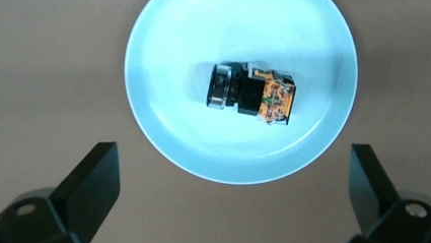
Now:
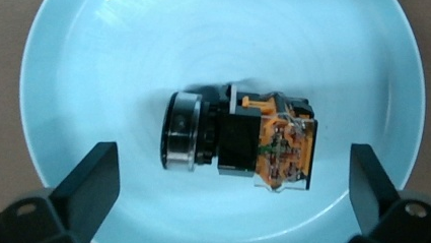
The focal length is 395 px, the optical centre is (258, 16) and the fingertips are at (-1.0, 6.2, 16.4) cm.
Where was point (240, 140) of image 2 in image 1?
[252, 94]
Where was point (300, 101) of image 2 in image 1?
[287, 76]
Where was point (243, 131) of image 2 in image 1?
[254, 89]
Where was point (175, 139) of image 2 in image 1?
[217, 89]
